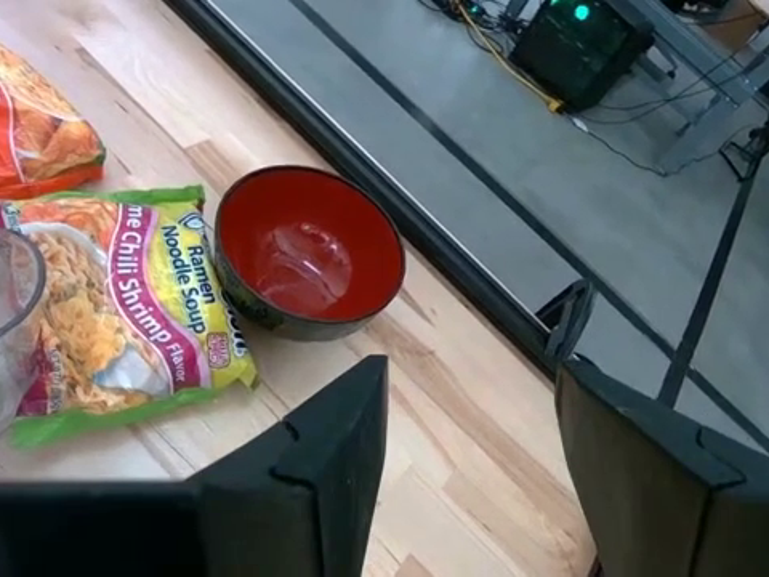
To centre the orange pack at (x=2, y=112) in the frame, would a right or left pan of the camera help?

left

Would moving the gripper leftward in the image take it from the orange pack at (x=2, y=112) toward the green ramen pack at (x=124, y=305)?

no

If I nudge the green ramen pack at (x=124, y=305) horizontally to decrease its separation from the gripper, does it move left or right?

right

